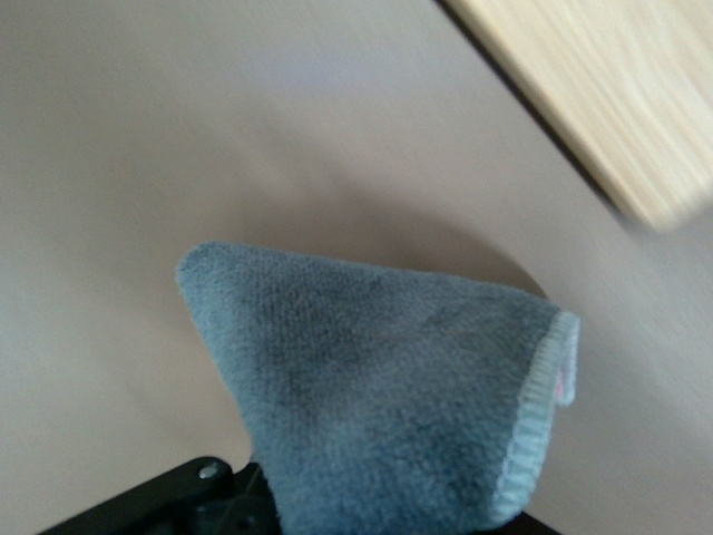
Is it the board @ 602,89 or point 516,375 that's farther from the camera?
Answer: Of the pair the board @ 602,89 and point 516,375, the one farther out is the board @ 602,89.
For this image, determine the depth of the dark grey cloth @ 379,389.
Answer: The estimated depth of the dark grey cloth @ 379,389 from the camera is 9.1 cm.
Are the camera and point 559,74 separated by more than 5 cm?
Answer: yes
How far is the dark grey cloth @ 379,389 located from the board @ 602,89?
Answer: Going straight from the dark grey cloth @ 379,389 to the board @ 602,89 covers 10.6 cm.
How far does the camera sit from point 446,119?
Answer: The range from the camera to point 446,119 is 14.3 cm.
the camera and point 18,401 more than 10 cm apart?
Answer: yes
